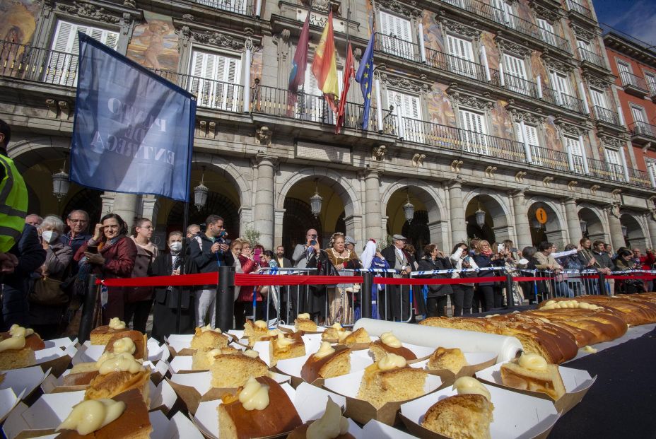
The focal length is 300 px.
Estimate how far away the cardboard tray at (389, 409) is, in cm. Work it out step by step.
Opposite edges: (322, 383), (441, 387)
Real size ~ 33.1 cm
Apparent size = sqrt((441 - 322)**2 + (387 - 383)**2) = 119 px
Depth = focal length * real size / apparent size = 300 * 33.1 / 119 = 83.4 cm
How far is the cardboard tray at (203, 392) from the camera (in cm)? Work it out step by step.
Opposite edges: (186, 408), (286, 375)
Real size ~ 31.4 cm
Apparent size = sqrt((286 - 186)**2 + (408 - 375)**2) = 105 px
Depth = focal length * real size / apparent size = 300 * 31.4 / 105 = 89.7 cm
